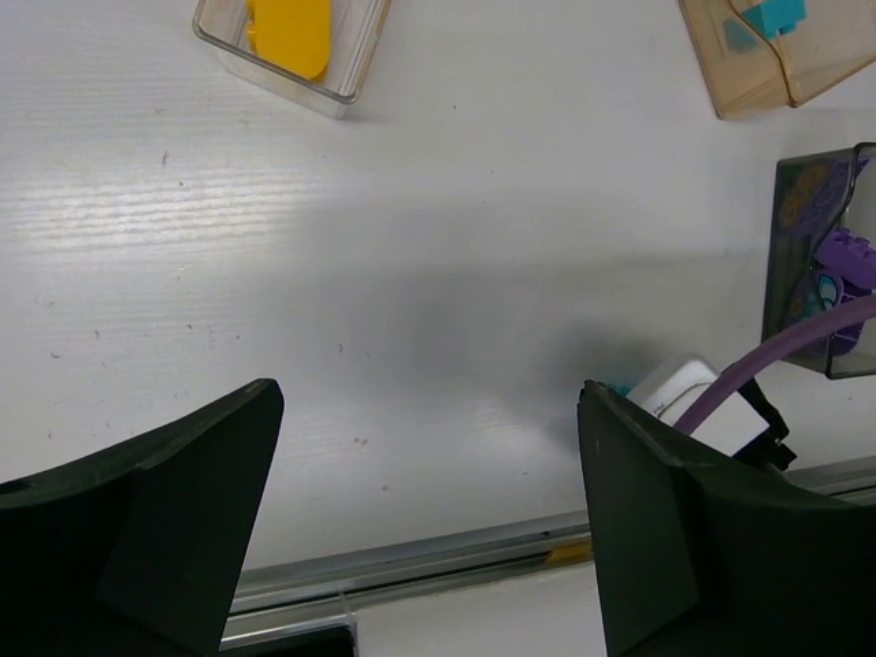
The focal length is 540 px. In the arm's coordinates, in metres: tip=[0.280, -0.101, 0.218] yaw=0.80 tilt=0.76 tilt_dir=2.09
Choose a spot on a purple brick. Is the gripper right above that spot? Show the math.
Purple brick: pixel (849, 260)
Spot straight below the gripper: (348, 310)
Error right in the picture ≈ 0.360 m
Error up in the picture ≈ 0.034 m
Picture right, in the arm's axes = (cos(yaw), sin(yaw)) = (cos(0.80), sin(0.80)) = (0.697, 0.717)
Picture up, in the arm's axes = (-sin(yaw), cos(yaw)) = (-0.717, 0.697)
Move = error right × picture right + error up × picture up = 0.360 × (0.697, 0.717) + 0.034 × (-0.717, 0.697) = (0.227, 0.282) m
Goal = tip + move = (0.280, -0.101) + (0.227, 0.282) = (0.507, 0.181) m
Distance to move = √(0.227² + 0.282²) = 0.362 m
Lined up (within 0.02 m)? 0.362 ≥ 0.02, so no
